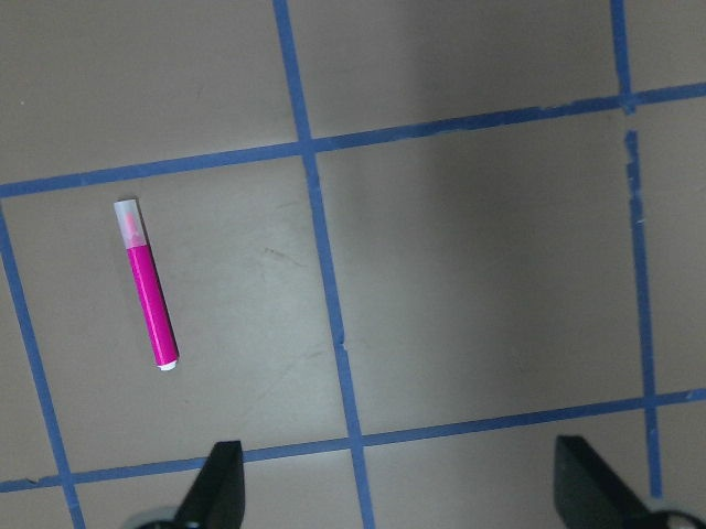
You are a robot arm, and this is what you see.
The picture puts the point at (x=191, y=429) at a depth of 387 millimetres.
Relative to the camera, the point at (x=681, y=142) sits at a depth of 349 millimetres.
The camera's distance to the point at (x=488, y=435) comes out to 385 millimetres.
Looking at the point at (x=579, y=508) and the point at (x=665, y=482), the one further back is the point at (x=665, y=482).
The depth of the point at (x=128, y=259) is 377 millimetres.
